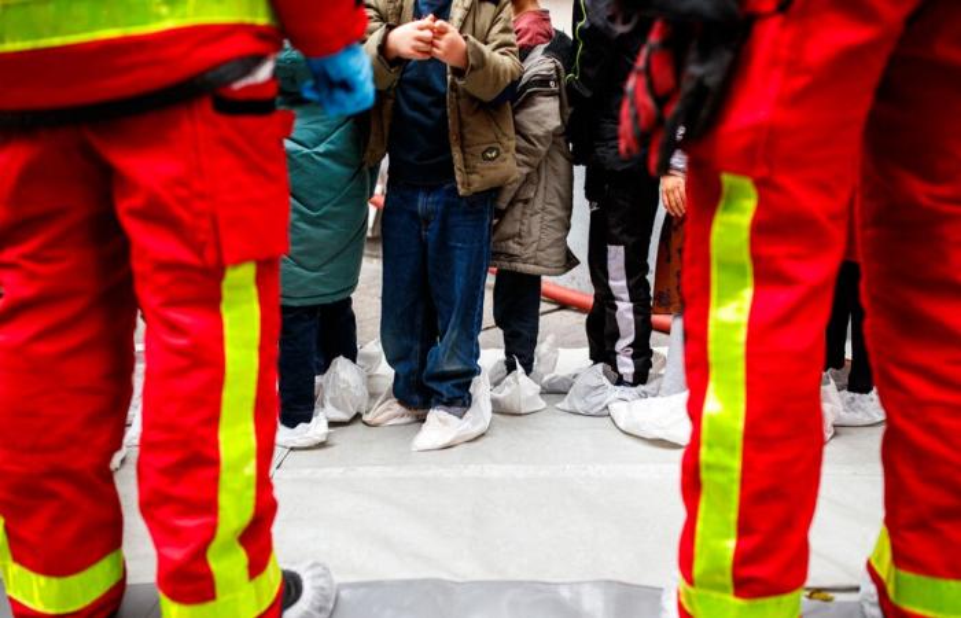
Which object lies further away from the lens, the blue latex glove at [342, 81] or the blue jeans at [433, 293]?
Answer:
blue jeans
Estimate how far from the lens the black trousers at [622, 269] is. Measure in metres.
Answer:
3.67
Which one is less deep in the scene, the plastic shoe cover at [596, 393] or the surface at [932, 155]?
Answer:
surface at [932, 155]
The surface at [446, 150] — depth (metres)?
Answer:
3.43
